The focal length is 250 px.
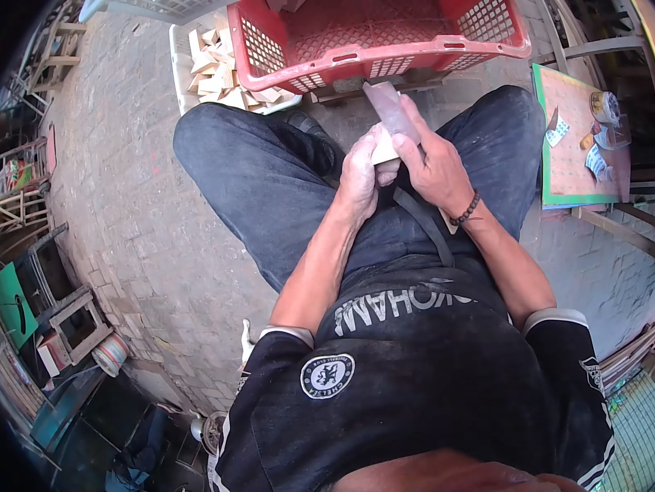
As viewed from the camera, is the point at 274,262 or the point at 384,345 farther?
the point at 274,262

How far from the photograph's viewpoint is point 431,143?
0.266 m

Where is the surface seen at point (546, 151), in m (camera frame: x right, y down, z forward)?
(0.560, -0.253, 0.431)

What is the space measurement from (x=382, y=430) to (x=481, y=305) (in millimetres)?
186

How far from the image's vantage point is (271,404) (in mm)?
199

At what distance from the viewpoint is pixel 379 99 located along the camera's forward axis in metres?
0.261

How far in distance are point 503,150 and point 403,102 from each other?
7.85 inches

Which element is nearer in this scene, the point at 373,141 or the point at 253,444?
the point at 253,444

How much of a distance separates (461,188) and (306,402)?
29.7cm

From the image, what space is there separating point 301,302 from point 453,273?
21.1cm

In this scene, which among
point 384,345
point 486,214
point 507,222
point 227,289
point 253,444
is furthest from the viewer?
point 227,289

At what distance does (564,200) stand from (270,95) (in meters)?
0.864

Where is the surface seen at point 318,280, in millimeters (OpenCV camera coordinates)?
(-13, 46, 341)

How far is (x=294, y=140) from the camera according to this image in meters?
0.456

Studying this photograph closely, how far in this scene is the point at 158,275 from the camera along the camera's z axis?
978 mm

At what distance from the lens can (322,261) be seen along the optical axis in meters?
0.336

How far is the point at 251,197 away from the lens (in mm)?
320

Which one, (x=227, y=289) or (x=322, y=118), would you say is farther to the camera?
(x=227, y=289)

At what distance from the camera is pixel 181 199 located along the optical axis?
0.822 meters

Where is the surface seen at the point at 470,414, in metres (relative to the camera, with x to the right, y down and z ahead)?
(0.105, 0.130, 0.137)

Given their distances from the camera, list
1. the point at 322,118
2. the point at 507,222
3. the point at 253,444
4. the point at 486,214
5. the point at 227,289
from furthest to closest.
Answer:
the point at 227,289
the point at 322,118
the point at 507,222
the point at 486,214
the point at 253,444

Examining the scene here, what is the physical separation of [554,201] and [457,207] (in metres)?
0.501

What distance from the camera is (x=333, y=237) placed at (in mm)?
327
